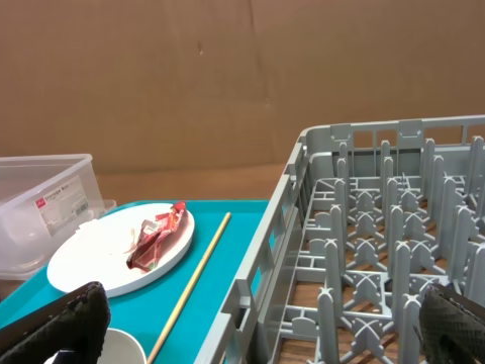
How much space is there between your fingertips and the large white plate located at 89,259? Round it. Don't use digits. Sixteen inches
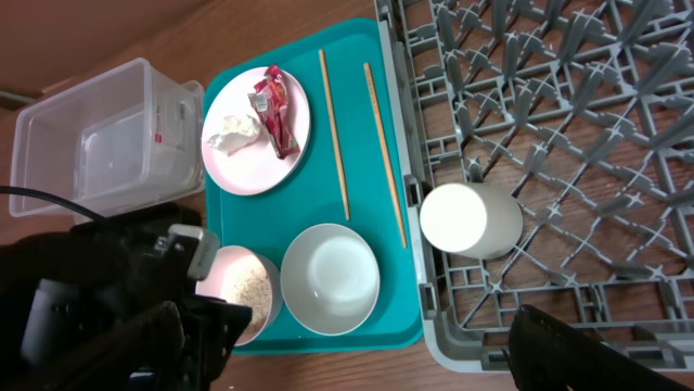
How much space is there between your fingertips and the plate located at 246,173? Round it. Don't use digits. Seventeen inches
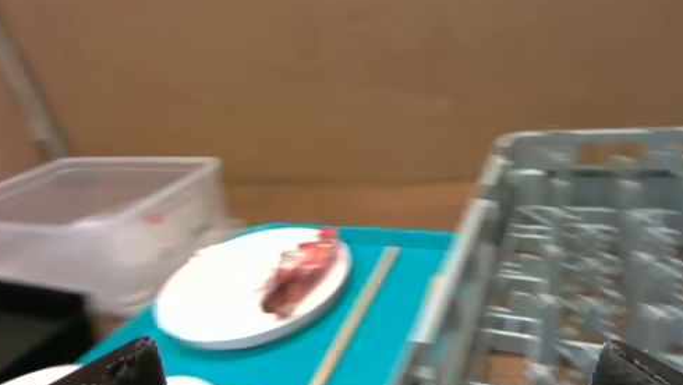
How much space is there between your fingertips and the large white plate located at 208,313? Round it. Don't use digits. Fifteen inches
